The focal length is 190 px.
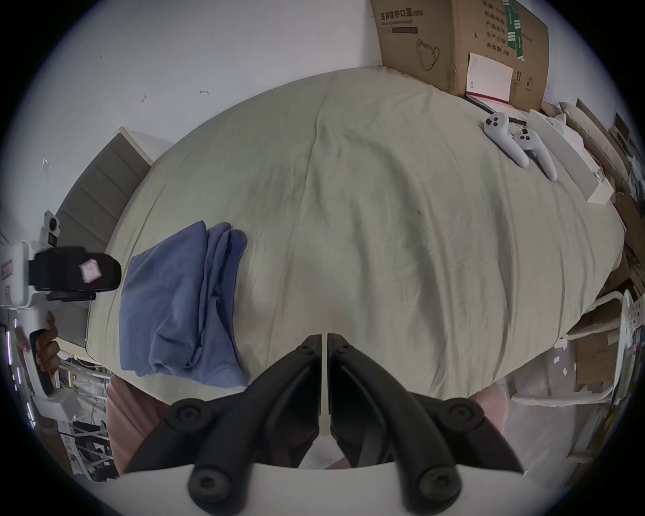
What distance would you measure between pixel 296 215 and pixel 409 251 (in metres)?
0.131

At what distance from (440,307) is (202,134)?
93.5 cm

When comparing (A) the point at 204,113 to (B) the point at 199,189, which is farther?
(A) the point at 204,113

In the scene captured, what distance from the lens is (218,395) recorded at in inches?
5.74

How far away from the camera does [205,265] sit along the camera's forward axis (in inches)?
7.18

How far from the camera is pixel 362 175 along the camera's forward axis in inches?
8.81

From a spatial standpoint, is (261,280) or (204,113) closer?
(261,280)

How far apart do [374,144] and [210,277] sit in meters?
0.284

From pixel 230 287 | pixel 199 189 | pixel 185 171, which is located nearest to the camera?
pixel 230 287

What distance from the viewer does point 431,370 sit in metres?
0.118

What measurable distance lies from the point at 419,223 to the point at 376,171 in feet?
0.304

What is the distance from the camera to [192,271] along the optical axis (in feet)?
0.567

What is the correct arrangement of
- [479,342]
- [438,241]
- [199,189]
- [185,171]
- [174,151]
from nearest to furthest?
1. [479,342]
2. [438,241]
3. [199,189]
4. [185,171]
5. [174,151]

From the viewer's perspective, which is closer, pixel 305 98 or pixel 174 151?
pixel 305 98

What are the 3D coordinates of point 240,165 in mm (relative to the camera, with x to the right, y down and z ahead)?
(-159, -180, 319)

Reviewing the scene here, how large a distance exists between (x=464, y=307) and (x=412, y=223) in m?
0.096

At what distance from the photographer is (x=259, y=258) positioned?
204 millimetres

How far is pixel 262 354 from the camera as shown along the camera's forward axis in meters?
0.155

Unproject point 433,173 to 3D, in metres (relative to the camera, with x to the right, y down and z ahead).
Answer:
(0.142, -0.109, 0.201)

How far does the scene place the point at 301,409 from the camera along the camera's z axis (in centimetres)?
6.4

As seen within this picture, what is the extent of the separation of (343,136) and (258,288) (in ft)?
0.887

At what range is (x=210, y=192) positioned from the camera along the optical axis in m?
0.305

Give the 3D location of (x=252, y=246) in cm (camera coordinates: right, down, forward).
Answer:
(-8.2, -1.5, 21.4)
